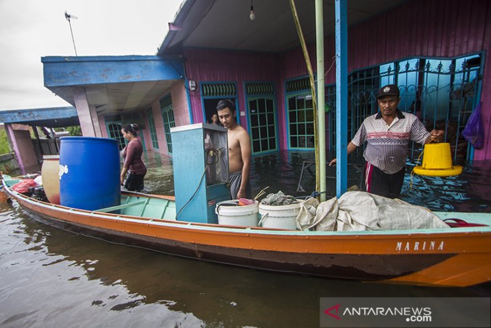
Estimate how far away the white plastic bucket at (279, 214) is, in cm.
207.2
